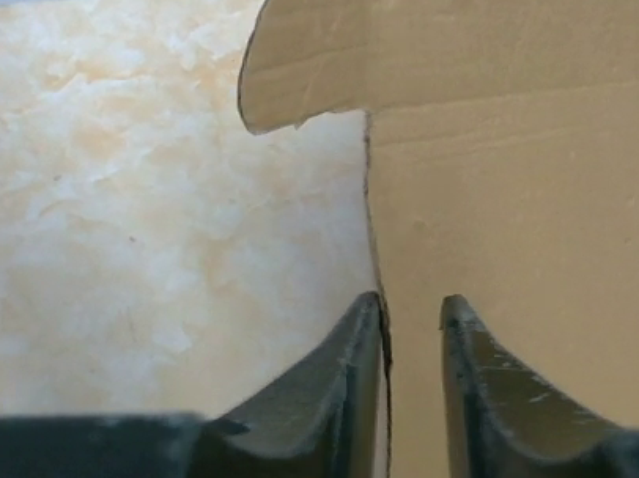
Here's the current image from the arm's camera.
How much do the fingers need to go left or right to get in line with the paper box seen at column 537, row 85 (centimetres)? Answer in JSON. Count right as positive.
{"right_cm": 3.7}

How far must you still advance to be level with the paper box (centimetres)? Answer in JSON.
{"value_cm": 7.7}

